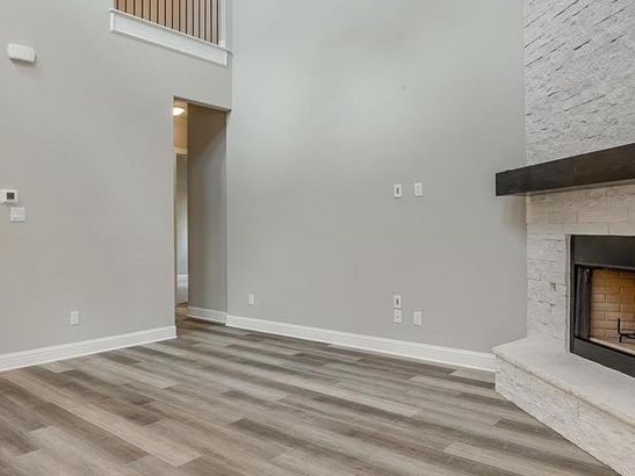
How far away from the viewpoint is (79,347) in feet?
13.7

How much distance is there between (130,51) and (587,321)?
4432 millimetres

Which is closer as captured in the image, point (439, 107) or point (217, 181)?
point (439, 107)

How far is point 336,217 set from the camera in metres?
4.75

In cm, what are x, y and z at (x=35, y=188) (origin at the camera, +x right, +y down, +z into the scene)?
(-236, -41, 388)

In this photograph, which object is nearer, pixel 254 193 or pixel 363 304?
pixel 363 304

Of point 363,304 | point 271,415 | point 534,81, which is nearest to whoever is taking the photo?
point 271,415

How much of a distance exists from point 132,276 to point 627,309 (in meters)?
3.94

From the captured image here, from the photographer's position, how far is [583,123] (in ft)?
10.3

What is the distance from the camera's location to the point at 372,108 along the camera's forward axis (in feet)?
14.8

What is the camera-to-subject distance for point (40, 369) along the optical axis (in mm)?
3742

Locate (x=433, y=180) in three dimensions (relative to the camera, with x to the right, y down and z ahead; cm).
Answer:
(95, -48, 415)

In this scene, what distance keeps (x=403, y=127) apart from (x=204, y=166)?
107 inches

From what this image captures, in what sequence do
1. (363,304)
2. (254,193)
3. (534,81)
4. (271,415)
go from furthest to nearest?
(254,193) > (363,304) > (534,81) > (271,415)

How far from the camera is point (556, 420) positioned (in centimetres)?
278

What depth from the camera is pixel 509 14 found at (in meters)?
3.78

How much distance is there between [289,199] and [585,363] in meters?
3.03

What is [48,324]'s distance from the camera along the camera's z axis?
157 inches

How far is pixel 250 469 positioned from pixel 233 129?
13.5 ft

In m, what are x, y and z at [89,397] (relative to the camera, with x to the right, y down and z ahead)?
(-1.52, 1.06, 3.15)

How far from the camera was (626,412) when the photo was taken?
2.30 metres

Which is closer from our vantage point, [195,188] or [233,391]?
[233,391]

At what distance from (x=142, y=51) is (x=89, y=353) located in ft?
9.65
